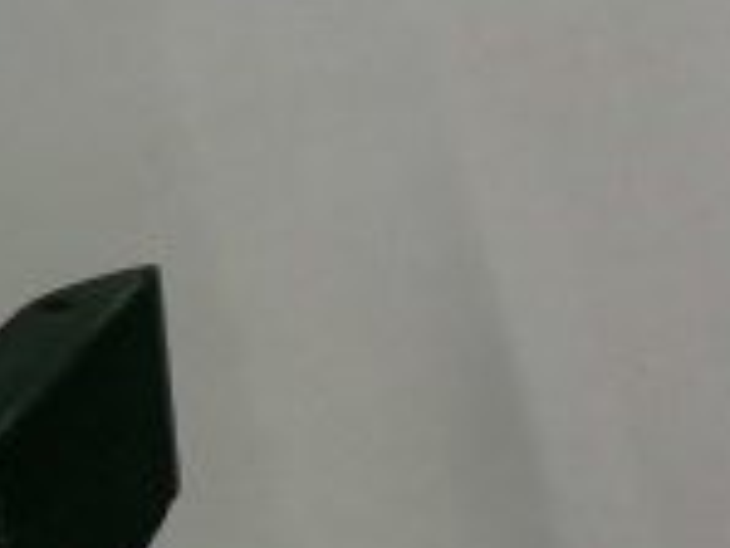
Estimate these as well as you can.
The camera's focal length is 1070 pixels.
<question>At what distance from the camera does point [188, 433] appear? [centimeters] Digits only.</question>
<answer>22.6</answer>
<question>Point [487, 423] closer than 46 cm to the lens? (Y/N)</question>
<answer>Y.</answer>
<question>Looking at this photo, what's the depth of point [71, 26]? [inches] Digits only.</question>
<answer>9.6</answer>
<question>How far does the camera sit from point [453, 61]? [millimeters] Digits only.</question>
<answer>236</answer>
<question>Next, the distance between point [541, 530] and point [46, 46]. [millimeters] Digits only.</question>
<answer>151</answer>
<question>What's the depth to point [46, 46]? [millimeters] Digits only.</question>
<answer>245</answer>
